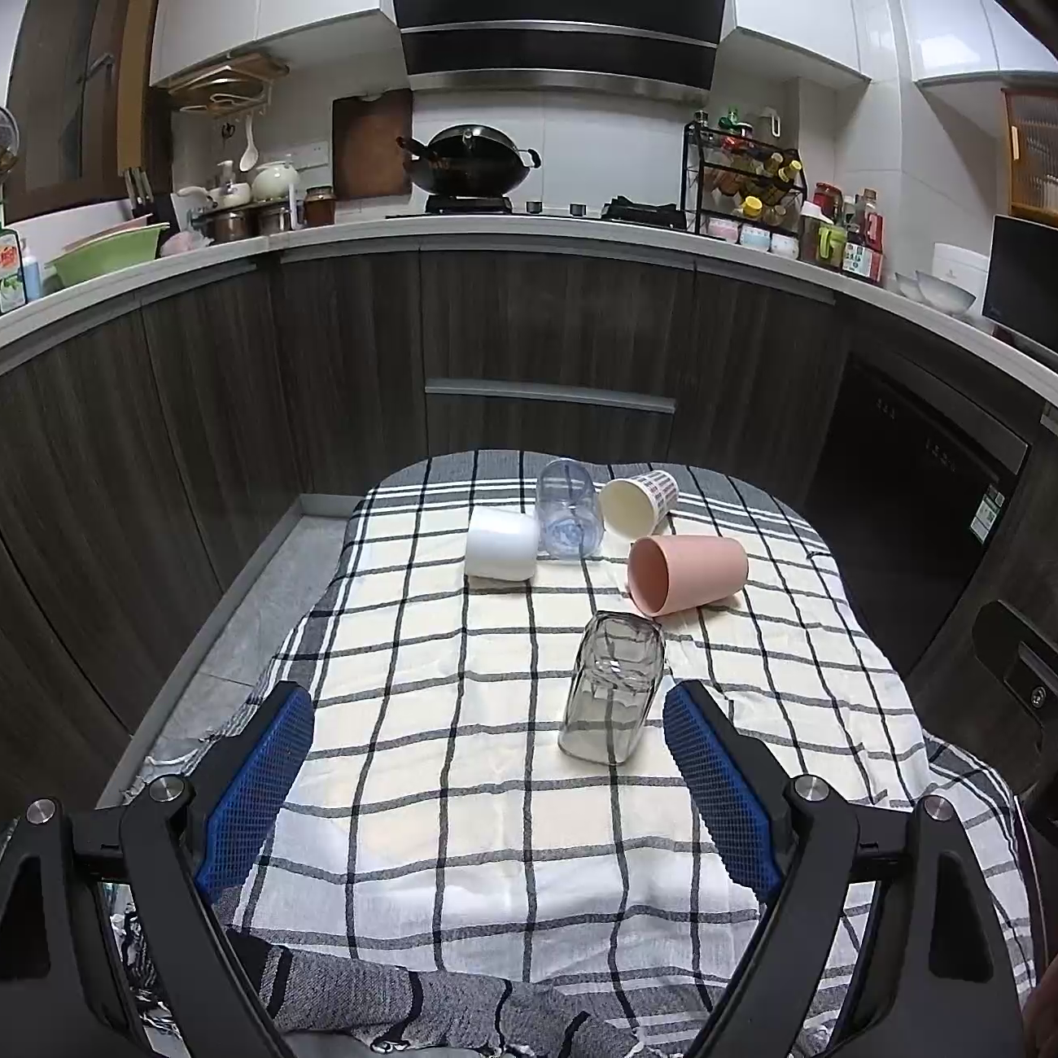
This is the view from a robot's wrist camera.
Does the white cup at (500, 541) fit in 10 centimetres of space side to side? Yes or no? Yes
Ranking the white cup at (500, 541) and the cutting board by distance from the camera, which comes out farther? The cutting board
